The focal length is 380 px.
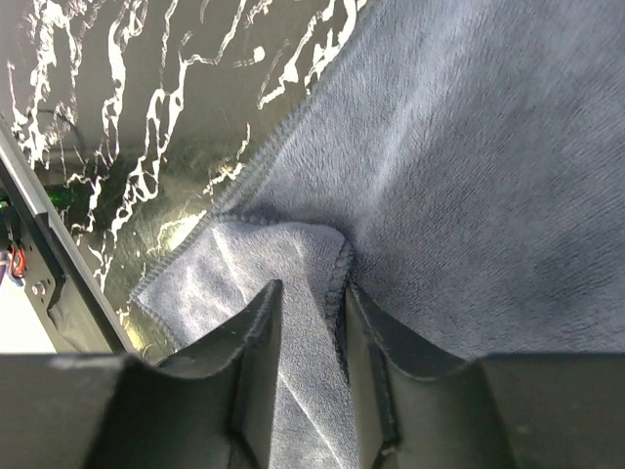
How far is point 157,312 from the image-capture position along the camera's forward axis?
0.263 m

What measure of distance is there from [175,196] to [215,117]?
0.062 meters

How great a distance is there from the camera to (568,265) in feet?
0.392

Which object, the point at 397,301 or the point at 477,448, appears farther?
the point at 397,301

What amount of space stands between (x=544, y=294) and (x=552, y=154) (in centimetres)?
4.6

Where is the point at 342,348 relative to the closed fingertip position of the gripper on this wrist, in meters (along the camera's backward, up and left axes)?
(-0.011, -0.026, -0.013)

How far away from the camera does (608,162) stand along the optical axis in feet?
0.352

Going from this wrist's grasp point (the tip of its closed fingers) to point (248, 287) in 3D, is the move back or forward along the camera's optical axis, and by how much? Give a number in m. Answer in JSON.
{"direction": "forward", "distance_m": 0.025}

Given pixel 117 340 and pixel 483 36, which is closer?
pixel 483 36

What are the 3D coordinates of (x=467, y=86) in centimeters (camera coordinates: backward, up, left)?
(-11.9, 4.8, -4.7)

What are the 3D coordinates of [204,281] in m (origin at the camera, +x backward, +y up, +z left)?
(-0.238, -0.027, 0.070)

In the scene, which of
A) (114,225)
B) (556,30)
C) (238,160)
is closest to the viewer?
(556,30)

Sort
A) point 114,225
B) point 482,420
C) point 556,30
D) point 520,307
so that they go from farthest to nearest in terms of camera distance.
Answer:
point 114,225 > point 520,307 > point 556,30 > point 482,420

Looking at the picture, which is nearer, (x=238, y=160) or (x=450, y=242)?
(x=450, y=242)

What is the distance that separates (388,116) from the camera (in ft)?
0.476

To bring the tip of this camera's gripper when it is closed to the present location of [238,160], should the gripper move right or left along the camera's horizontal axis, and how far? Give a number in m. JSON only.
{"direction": "left", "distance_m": 0.039}

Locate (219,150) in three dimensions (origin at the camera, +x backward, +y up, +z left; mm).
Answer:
(-206, 47, 52)

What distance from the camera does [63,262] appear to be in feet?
1.172

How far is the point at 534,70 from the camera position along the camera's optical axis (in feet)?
0.364

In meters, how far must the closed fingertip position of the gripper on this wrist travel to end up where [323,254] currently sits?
0.014

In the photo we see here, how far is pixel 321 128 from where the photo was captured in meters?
0.162

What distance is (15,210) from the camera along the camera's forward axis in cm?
37.3

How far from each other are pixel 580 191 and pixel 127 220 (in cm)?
27.2

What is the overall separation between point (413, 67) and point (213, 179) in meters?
0.125

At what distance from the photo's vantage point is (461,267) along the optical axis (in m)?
0.140

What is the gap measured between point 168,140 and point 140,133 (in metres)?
0.030

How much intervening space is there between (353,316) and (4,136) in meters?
0.431
